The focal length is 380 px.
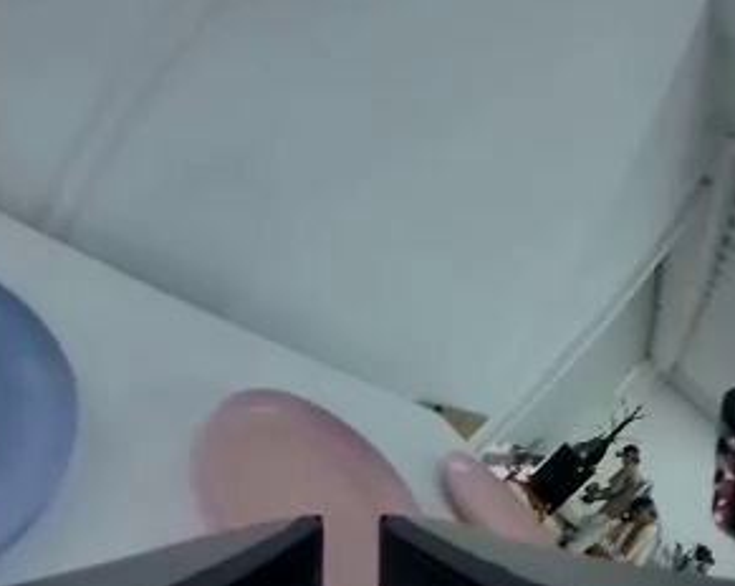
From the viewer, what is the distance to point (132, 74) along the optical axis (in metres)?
0.386

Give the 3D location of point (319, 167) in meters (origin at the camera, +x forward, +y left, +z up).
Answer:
(0.585, 0.074, 0.196)

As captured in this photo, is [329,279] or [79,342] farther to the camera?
[329,279]

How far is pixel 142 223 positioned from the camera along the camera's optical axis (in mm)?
484

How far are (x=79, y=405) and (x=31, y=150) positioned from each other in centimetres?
33.9

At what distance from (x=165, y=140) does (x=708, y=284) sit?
358.4 cm

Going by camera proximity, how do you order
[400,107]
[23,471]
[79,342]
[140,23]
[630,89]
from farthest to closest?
1. [630,89]
2. [400,107]
3. [140,23]
4. [79,342]
5. [23,471]

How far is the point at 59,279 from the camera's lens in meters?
0.337

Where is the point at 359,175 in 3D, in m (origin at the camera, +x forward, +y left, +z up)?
(0.629, 0.013, 0.197)

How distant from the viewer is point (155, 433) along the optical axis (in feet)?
0.885

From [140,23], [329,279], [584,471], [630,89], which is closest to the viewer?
[140,23]

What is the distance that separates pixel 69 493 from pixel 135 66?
1.481 feet

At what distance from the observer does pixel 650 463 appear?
3.683m

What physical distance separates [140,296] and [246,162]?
235mm

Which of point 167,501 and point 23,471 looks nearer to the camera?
point 23,471

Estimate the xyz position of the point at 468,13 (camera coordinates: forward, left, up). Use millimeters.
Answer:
(556, -164, 464)

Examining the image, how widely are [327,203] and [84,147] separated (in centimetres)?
36.2

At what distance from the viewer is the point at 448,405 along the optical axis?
1.327 m

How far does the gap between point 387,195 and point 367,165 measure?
0.075m

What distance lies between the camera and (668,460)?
3610mm

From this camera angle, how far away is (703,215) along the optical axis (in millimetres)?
1761

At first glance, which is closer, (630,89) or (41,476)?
(41,476)

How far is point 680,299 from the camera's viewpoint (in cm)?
256.7
